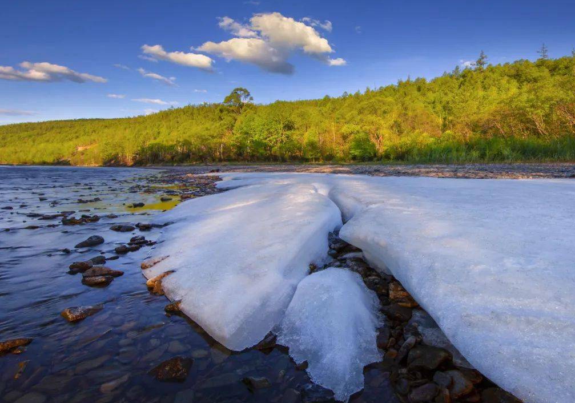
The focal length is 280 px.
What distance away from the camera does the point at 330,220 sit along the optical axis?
4.25 meters

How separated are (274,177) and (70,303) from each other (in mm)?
9468

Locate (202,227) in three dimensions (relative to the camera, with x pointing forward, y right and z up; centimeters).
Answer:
(486, -144, -44)

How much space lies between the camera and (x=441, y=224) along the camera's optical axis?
3084 mm

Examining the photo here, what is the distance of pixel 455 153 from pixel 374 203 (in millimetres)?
24363

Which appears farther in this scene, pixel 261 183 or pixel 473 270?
pixel 261 183

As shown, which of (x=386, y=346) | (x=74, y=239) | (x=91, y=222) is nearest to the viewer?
(x=386, y=346)

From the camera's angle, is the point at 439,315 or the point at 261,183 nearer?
the point at 439,315

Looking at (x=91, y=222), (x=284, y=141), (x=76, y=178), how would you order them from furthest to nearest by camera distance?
(x=284, y=141) → (x=76, y=178) → (x=91, y=222)

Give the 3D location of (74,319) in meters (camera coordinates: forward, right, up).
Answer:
(2.73, -2.01, -1.11)

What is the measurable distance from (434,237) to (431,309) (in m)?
0.90

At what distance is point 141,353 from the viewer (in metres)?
2.27

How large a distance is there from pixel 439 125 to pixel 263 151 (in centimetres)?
2975

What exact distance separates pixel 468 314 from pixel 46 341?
128 inches

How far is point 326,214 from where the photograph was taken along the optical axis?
430cm

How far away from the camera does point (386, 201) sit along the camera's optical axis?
444 cm

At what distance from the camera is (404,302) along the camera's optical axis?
261 cm

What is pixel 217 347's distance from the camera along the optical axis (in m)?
2.32

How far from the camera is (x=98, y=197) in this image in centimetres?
1195

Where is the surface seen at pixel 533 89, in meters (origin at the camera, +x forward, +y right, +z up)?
(28.74, 25.23, 11.55)

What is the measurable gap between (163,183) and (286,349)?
17.6 m

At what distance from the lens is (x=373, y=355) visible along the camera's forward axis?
6.94ft

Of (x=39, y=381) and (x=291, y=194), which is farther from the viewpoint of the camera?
(x=291, y=194)
